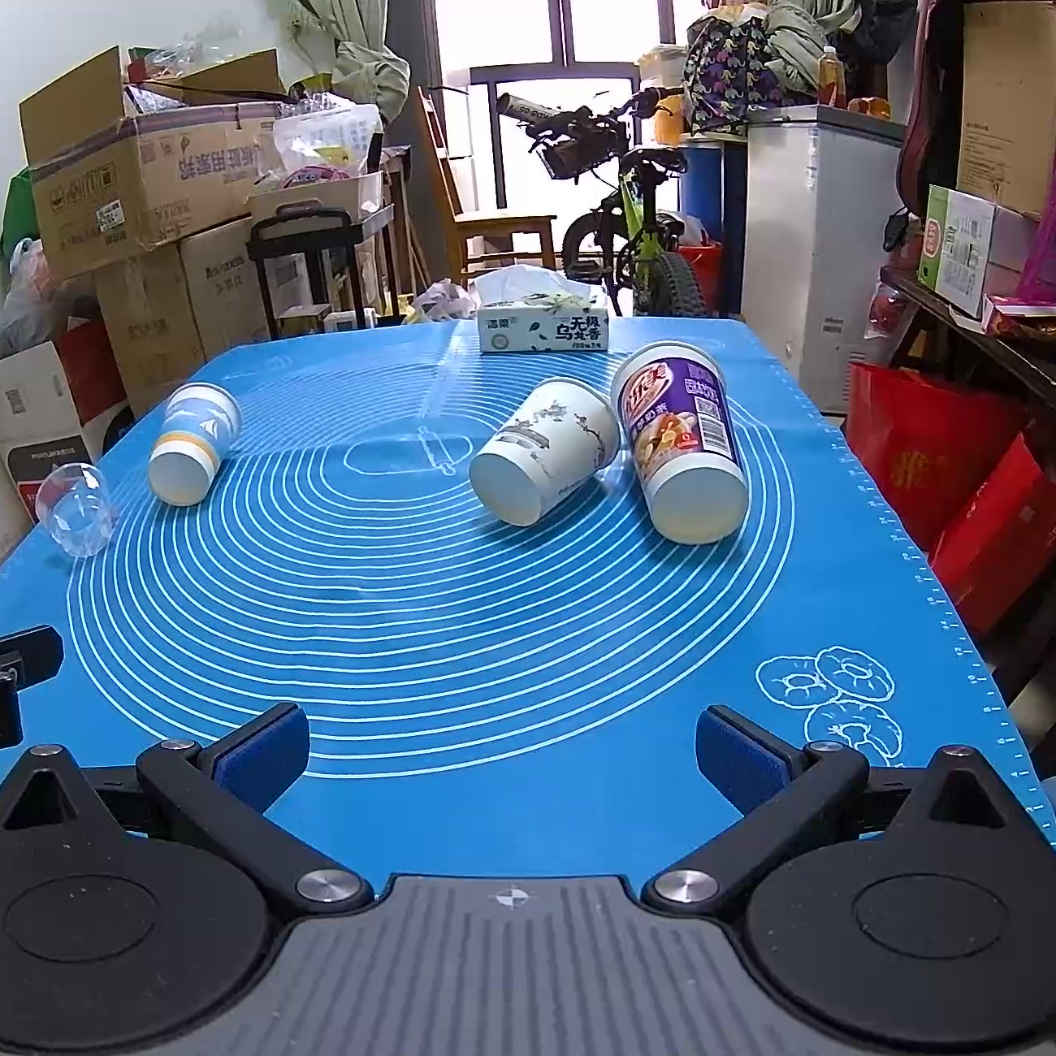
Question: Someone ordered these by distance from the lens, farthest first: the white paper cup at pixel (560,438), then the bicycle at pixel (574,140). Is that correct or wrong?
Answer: wrong

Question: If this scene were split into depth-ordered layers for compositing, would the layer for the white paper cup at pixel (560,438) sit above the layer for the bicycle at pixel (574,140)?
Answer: yes

